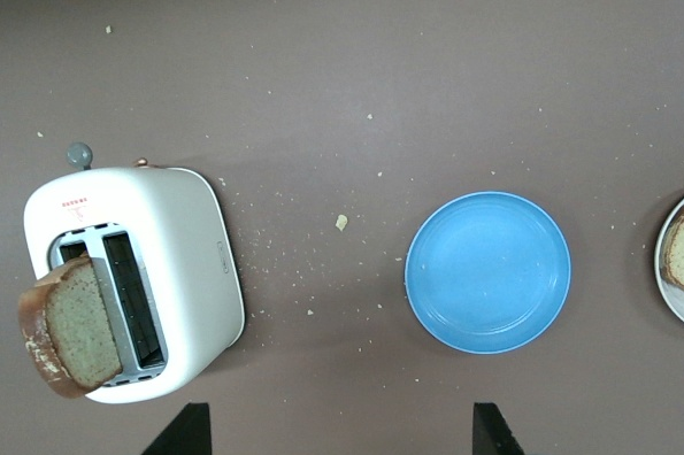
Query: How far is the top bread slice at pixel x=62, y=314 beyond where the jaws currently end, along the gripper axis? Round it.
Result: roughly 19cm
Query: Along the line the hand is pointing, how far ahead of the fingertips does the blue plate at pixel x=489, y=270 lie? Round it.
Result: roughly 39cm
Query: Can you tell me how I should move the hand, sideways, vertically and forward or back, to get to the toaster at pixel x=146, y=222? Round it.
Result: left: 19cm; up: 6cm; forward: 24cm
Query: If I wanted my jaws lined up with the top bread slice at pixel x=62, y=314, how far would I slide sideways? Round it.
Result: left: 24cm
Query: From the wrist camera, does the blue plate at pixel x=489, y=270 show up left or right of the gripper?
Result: right
